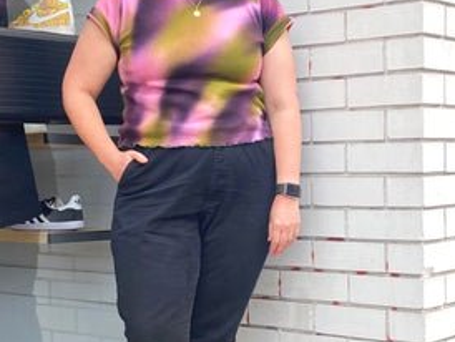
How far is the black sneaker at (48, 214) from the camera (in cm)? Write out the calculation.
Edges: (11, 228), (84, 216)
True size across the view ~ 22.7 cm
Size in the image = sqrt((84 - 11)**2 + (228 - 216)**2) = 74 px
Focal length ~ 1020 px
Depth = focal length * true size / size in the image = 1020 * 22.7 / 74 = 312.9 cm
